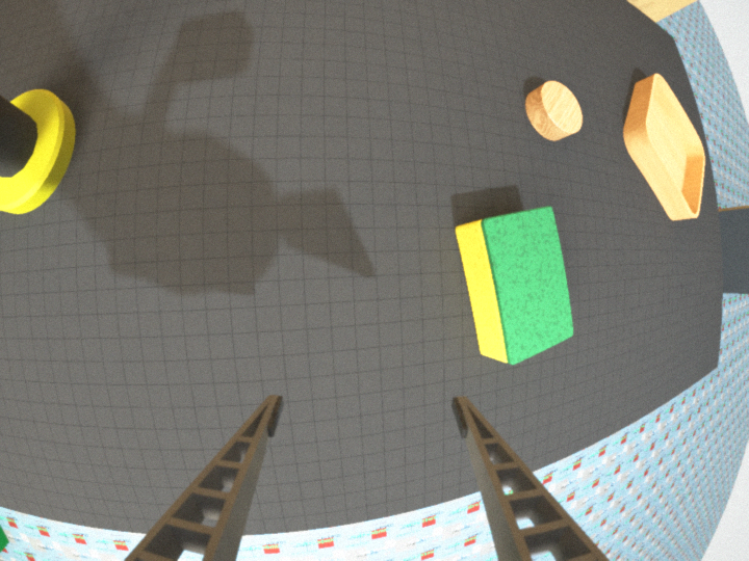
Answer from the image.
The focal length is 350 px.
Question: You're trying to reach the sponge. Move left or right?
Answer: right

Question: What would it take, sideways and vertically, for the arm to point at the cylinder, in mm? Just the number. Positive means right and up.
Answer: [+155, +150]

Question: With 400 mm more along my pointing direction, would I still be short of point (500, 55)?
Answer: nope

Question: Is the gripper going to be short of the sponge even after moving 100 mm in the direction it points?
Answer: nope

